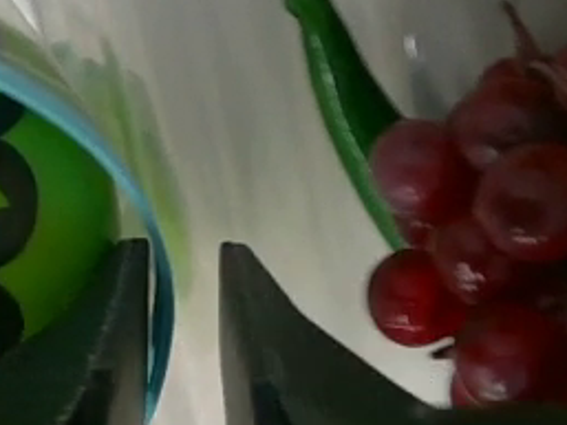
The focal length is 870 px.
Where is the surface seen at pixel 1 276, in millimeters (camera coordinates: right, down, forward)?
(-40, 9, 120)

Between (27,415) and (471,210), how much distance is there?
0.113 meters

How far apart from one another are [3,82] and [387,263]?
0.098 metres

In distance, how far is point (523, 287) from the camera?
0.535 feet

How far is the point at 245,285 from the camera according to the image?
119 millimetres

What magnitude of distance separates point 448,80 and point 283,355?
15.3 cm

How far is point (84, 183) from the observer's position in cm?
12.9

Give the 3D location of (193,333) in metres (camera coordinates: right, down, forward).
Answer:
(-0.036, 0.047, 0.337)

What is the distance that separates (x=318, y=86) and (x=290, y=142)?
0.054m

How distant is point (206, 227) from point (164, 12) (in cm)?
7.8

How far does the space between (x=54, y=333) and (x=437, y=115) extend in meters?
0.159

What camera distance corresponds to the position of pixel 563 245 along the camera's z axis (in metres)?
0.151

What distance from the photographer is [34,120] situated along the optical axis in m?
0.123

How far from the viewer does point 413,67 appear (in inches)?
9.30

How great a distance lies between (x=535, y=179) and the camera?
15.1cm

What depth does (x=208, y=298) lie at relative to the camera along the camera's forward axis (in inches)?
12.76

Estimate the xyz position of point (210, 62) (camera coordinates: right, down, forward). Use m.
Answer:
(-0.024, -0.049, 0.280)

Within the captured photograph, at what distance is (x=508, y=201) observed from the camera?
0.504 ft
